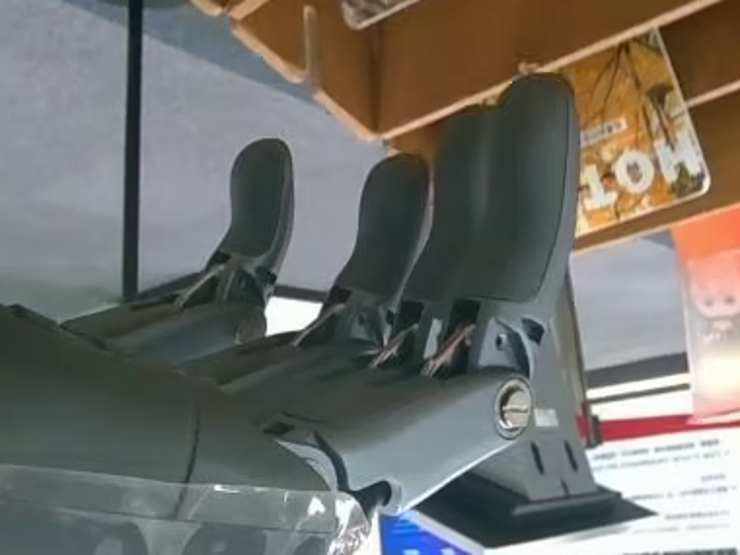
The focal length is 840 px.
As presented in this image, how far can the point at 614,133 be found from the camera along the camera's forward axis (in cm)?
20.1

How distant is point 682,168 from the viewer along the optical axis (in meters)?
0.193

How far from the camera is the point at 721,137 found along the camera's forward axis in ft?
0.687

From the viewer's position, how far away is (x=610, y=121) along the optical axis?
0.201 metres
